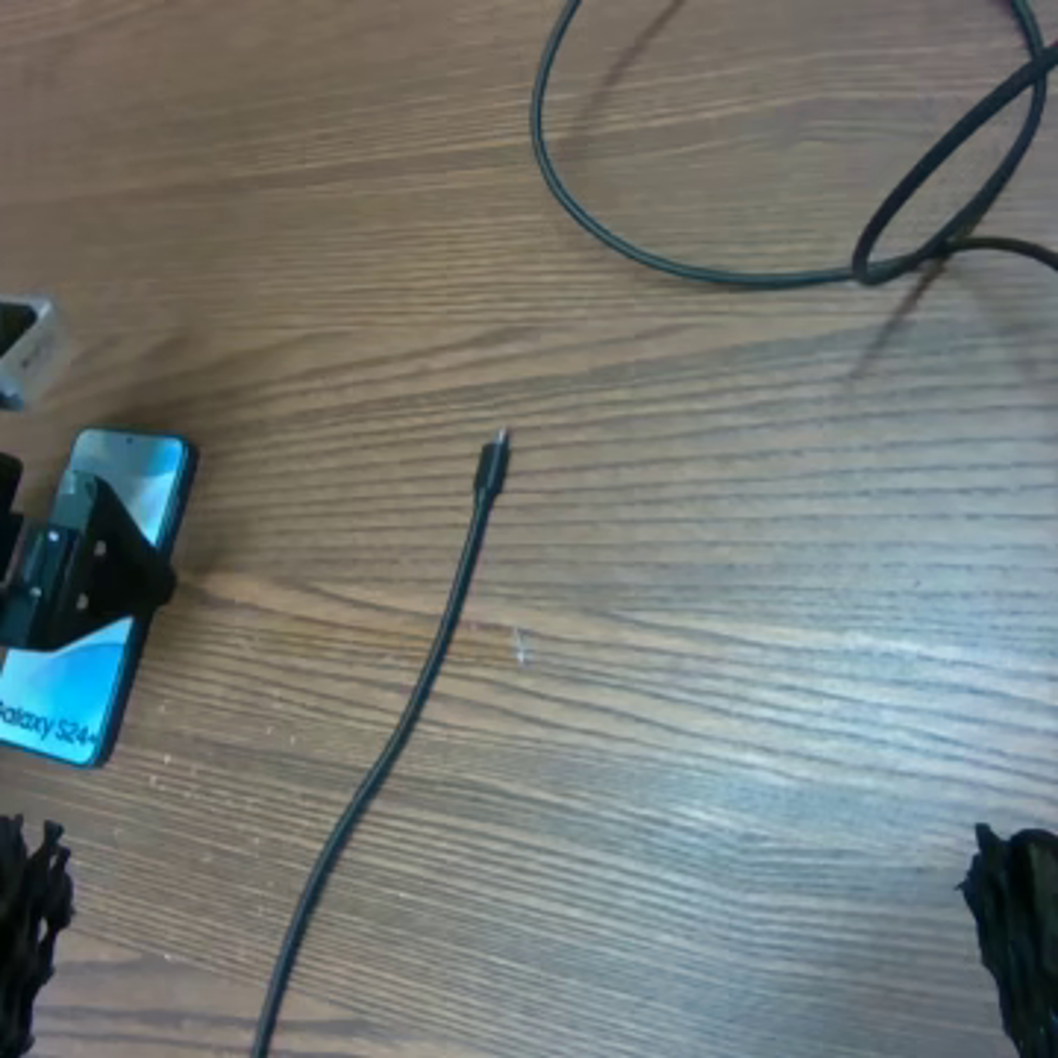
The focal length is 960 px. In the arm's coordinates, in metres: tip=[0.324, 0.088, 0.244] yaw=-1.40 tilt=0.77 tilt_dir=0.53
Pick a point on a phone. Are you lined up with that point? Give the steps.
Phone: at (60, 692)
Where the gripper would land if lowered straight down: (777, 825)
Gap right in the picture ~ -0.316 m
Gap up in the picture ~ 0.054 m
Picture right, in the arm's axes = (cos(yaw), sin(yaw)) = (cos(-1.40), sin(-1.40)) = (0.170, -0.985)
Picture up, in the arm's axes = (-sin(yaw), cos(yaw)) = (0.985, 0.170)
Move = gap right * picture right + gap up * picture up = -0.316 * (0.170, -0.985) + 0.054 * (0.985, 0.170) = (-0.001, 0.320) m
Target = tip + move = (0.324, 0.088) + (-0.001, 0.320) = (0.323, 0.408) m
Distance to move = sqrt((-0.001)**2 + 0.320**2) = 0.320 m
Lined up (within 0.02 m)? 0.320 >= 0.02, so no
